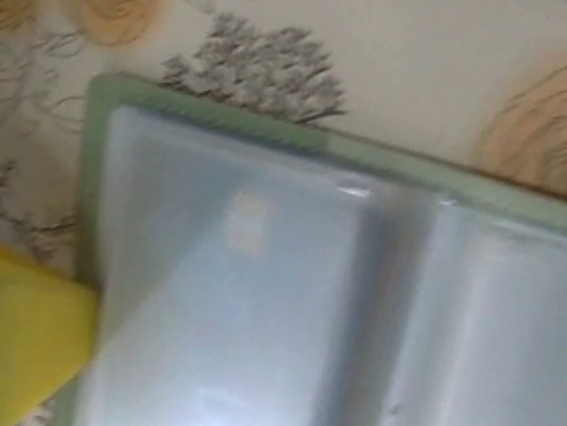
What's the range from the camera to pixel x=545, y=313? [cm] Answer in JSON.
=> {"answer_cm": 12.4}
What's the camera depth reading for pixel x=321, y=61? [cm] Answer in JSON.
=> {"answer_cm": 14.5}
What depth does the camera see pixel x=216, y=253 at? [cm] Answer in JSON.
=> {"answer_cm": 15.1}
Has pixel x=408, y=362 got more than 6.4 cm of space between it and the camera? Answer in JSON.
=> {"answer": true}
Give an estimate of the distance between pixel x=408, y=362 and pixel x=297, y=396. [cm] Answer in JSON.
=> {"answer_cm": 2.3}
